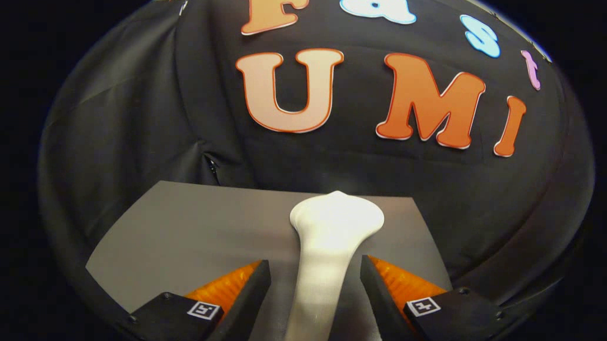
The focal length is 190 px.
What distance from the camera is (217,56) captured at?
498mm

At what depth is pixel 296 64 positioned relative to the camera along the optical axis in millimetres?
506

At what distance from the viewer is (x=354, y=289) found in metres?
0.157

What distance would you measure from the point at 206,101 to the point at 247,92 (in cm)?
16.1

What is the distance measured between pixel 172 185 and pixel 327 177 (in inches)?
22.38

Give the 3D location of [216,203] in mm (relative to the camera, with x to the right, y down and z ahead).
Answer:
(-146, 59, 293)

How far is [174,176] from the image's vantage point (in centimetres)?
60.3

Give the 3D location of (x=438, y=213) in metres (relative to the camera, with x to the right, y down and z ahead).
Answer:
(0.652, 0.228, 0.745)

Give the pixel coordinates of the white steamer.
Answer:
(322, 259)

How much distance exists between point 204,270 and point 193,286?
1.12 inches

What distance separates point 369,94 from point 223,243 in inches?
22.98

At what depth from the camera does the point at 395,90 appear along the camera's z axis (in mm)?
516

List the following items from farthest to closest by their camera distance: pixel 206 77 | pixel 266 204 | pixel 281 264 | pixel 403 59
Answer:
pixel 206 77 > pixel 403 59 > pixel 266 204 > pixel 281 264

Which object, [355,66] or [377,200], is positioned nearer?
[377,200]

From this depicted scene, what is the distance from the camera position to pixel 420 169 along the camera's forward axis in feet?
2.231

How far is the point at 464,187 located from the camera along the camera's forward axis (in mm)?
679

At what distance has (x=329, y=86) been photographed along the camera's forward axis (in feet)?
1.774

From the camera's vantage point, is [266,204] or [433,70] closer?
[266,204]
